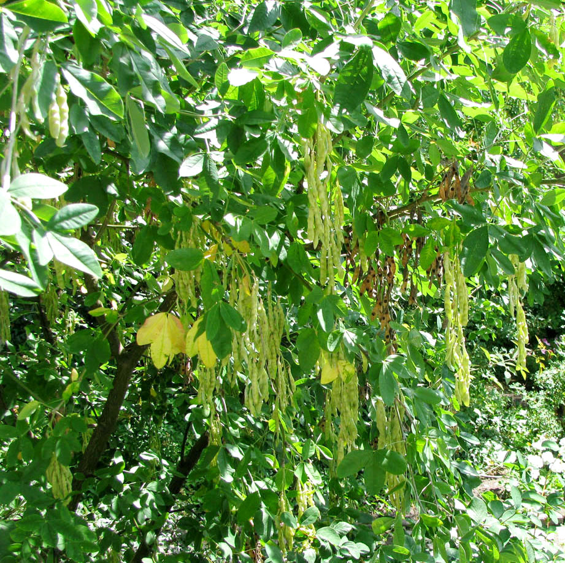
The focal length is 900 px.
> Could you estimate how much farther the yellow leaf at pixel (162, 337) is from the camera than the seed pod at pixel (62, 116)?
About 35.9 cm.
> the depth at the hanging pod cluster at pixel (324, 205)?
About 100.3 cm.
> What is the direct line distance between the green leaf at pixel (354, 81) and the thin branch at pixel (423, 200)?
About 46.0 cm.
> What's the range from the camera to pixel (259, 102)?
About 103.8 cm.
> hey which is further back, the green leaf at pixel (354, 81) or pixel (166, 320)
Pixel (166, 320).
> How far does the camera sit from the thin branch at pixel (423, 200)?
About 138.8 cm.
